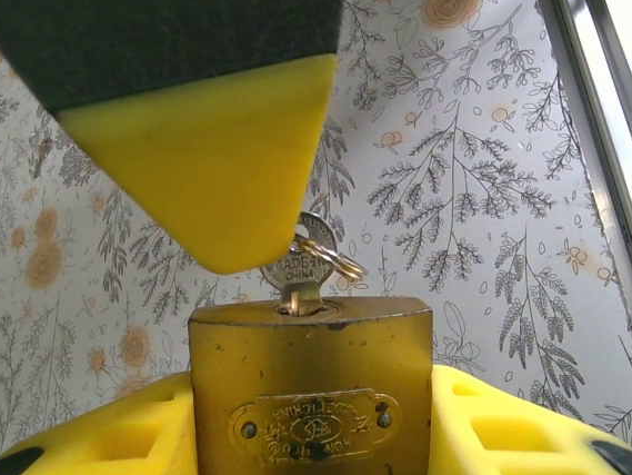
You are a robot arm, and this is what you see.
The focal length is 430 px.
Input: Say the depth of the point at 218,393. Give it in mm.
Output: Looking through the camera, the point at 218,393 is about 79 mm away.
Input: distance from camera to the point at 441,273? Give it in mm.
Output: Seen from the camera, the point at 441,273 lies at a depth of 252 mm.
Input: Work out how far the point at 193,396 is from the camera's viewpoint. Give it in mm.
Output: The z-distance from the camera to the point at 193,396 is 82 mm.
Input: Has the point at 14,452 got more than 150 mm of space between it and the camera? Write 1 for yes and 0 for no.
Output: 0
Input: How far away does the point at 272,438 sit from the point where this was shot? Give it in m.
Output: The point at 272,438 is at a depth of 0.066 m.
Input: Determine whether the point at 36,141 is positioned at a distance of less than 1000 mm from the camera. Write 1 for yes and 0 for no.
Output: 1
